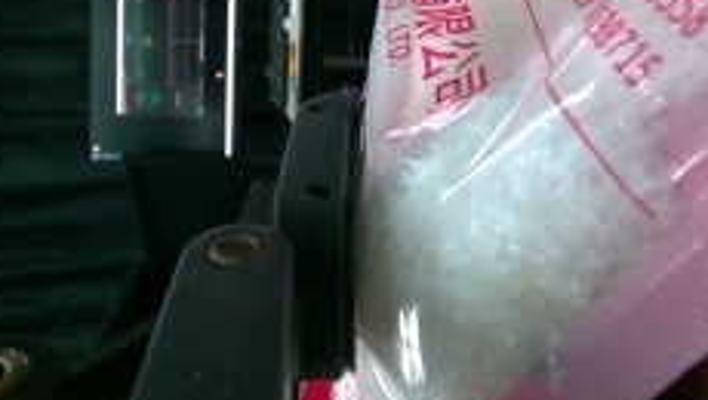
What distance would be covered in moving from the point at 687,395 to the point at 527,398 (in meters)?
0.016

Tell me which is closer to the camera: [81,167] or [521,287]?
[521,287]

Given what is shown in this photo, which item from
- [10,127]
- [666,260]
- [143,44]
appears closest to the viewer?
[666,260]

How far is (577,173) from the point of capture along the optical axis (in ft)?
0.220

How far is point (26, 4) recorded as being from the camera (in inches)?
79.46

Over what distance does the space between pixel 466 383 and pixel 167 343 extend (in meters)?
0.033

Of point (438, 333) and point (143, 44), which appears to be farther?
point (143, 44)

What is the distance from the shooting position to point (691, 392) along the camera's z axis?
0.062 metres

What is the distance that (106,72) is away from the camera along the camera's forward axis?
1.767m

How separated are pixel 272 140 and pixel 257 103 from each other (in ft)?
0.357

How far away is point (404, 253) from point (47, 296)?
2.376 meters

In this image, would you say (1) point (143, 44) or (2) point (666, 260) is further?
(1) point (143, 44)

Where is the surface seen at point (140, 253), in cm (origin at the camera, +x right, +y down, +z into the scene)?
(-69.0, 17.1, 221.8)

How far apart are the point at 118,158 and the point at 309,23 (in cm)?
78.3

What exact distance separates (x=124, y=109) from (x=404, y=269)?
72.06 inches

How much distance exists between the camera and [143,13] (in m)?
1.742

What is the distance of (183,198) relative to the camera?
1945mm

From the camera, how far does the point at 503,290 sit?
0.238ft

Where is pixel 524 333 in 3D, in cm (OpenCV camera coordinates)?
(1.8, 1.4, 7.1)

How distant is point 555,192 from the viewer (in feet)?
0.225

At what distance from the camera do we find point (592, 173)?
0.066m

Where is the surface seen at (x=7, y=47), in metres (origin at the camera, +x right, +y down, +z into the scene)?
(-1.050, -0.465, 2.043)

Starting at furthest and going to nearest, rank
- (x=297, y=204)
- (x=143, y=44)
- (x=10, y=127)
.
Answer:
(x=10, y=127) > (x=143, y=44) > (x=297, y=204)
